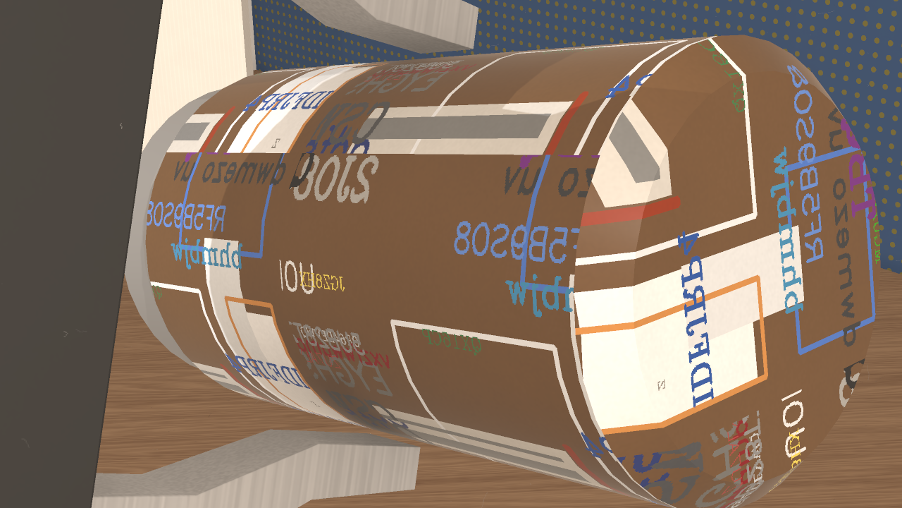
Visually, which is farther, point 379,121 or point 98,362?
point 379,121

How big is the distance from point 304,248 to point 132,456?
180.8cm

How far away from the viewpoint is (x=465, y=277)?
8.22 inches

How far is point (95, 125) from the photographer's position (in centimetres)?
18.9

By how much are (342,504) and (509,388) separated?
1.678 metres

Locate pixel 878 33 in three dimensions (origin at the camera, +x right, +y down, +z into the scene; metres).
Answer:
(0.783, -0.404, 2.426)

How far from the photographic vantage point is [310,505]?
184.6 centimetres

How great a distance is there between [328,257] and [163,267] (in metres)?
0.060

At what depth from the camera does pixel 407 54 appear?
3.410 m

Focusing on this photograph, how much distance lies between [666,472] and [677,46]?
66mm

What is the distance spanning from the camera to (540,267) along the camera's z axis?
0.196m

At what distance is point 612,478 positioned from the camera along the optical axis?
0.208 metres

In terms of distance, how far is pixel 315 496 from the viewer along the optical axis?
24.1cm

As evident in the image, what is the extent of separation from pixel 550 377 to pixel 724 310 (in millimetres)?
30

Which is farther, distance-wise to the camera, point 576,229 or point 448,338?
point 448,338

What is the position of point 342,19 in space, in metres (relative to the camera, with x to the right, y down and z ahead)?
(-0.021, -0.044, 0.249)

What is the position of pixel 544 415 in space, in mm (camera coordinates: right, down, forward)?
(14, 25, 206)

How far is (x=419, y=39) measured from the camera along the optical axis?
0.841 feet

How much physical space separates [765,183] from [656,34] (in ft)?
8.722

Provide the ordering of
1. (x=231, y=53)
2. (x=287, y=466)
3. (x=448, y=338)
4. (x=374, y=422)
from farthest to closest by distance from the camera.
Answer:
(x=231, y=53), (x=374, y=422), (x=287, y=466), (x=448, y=338)

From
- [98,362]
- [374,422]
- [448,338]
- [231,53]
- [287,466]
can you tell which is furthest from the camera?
[231,53]

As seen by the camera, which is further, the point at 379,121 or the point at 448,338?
the point at 379,121

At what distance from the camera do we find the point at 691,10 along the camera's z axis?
2.718 metres
